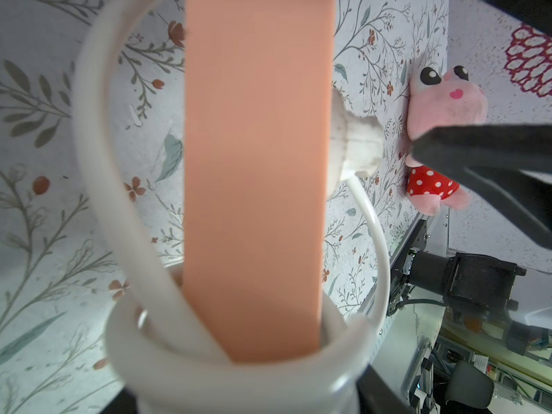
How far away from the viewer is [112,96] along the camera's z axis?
0.11 meters

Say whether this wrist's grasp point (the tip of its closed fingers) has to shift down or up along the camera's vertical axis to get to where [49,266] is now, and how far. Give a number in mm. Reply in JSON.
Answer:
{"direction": "up", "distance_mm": 24}

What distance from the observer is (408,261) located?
18.12 inches

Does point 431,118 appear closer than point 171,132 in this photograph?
No

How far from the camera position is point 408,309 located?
21.26 inches

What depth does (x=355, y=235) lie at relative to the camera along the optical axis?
0.30 meters

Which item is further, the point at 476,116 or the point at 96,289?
the point at 476,116

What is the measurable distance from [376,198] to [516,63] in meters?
0.41

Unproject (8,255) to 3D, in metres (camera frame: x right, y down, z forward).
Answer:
(-0.115, 0.019, 0.091)

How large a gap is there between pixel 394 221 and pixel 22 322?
445 millimetres

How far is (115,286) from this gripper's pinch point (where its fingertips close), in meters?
0.09

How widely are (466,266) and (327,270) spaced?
0.30m

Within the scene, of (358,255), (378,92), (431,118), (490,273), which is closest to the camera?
(378,92)

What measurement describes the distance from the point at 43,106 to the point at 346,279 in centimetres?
30.8

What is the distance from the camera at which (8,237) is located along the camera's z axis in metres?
0.09

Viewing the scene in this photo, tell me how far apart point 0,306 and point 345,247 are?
0.28 m

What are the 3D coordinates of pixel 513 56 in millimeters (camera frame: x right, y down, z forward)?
(442, -264, 463)

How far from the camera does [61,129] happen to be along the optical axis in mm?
96

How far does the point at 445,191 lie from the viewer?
1.292ft

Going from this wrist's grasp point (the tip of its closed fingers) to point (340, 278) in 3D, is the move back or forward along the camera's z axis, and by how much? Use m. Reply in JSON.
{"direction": "forward", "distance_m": 0.195}

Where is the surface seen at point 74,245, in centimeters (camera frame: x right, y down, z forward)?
(-9.8, 1.7, 10.6)

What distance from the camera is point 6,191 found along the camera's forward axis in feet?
0.29

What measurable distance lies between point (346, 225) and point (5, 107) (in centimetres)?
27.6

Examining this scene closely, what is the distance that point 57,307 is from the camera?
0.345ft

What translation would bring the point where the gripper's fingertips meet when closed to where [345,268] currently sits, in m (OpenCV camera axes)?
(0.091, 0.023, 0.200)

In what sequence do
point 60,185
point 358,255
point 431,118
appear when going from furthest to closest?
point 431,118 → point 358,255 → point 60,185

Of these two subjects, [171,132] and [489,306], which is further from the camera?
[489,306]
